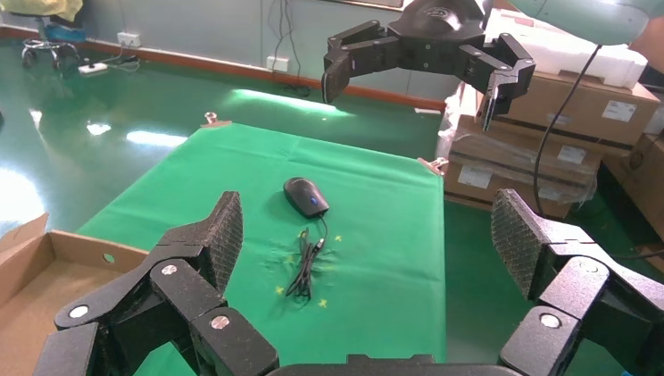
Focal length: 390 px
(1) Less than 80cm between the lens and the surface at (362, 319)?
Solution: yes
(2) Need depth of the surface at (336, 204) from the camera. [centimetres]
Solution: 71.3cm
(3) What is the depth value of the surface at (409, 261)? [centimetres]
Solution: 60.6cm
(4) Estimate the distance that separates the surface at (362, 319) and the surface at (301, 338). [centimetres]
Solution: 8.5cm
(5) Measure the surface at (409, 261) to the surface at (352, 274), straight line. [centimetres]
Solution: 9.5cm
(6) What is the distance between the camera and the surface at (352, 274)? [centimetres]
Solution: 57.9cm
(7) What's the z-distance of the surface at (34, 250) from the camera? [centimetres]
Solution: 53.8cm
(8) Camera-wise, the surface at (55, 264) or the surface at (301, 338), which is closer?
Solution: the surface at (301, 338)
